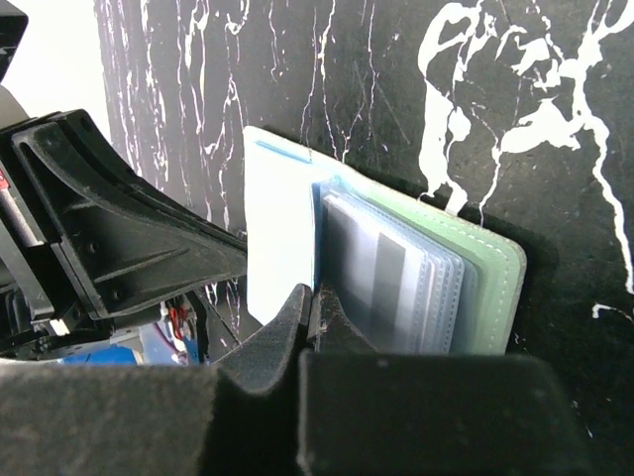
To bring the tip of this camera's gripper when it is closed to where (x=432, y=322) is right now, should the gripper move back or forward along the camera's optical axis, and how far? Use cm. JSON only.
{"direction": "back", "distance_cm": 2.8}

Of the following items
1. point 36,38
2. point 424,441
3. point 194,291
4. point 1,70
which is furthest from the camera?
point 36,38

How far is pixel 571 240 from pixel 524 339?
0.031 metres

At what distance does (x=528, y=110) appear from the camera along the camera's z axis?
0.099 meters

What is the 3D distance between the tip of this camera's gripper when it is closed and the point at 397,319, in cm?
3.2

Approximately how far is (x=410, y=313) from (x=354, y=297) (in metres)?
0.028

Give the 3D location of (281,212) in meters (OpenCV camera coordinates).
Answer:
(-0.016, -0.012, 0.198)

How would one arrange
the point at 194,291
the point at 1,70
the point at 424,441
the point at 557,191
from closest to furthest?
the point at 424,441 < the point at 557,191 < the point at 1,70 < the point at 194,291

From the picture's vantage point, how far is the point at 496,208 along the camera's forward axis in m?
0.111

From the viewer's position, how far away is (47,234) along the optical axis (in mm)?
202

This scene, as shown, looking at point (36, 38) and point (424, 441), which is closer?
point (424, 441)

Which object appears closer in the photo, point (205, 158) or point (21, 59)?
point (205, 158)

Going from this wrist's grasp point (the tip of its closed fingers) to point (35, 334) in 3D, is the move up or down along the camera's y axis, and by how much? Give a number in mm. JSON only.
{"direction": "down", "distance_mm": 60}

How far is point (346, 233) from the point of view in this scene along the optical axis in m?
0.154

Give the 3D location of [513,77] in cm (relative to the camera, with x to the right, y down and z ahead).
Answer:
(4.7, -3.8, 10.1)

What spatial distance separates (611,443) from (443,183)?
0.077m

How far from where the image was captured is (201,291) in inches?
15.14

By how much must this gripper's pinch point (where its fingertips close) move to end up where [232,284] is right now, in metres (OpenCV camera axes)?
(-0.056, 0.012, 0.147)

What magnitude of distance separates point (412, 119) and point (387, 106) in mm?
12

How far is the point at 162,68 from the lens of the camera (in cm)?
33.9

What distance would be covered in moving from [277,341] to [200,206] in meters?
0.248

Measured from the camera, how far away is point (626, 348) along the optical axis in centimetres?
9.0

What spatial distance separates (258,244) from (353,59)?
0.107 meters

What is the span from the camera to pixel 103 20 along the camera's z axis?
497 mm

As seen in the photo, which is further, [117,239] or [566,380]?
[117,239]

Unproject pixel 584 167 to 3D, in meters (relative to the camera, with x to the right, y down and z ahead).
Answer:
(0.058, -0.015, 0.091)

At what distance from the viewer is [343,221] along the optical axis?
0.154 metres
